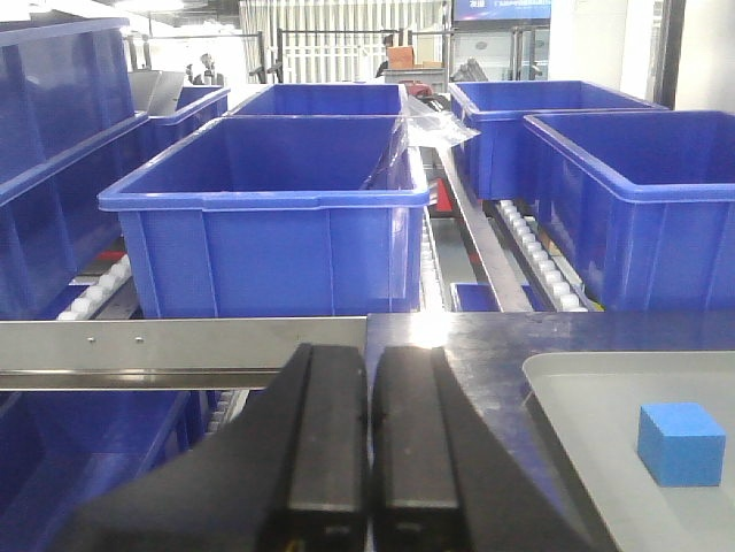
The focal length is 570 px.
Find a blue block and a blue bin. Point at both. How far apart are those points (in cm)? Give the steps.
Blue block: at (680, 437), depth ~ 32.7 cm
Blue bin: at (254, 219), depth ~ 60.0 cm
Gap in the image plane ~ 32.3 cm
Depth gap = 60.0 - 32.7 = 27.3 cm
Distance = sqrt(gap in the image plane**2 + depth gap**2) = sqrt(32.3**2 + 27.3**2) = 42.3 cm
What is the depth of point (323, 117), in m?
1.004
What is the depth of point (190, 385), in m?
0.666
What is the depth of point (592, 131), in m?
0.983
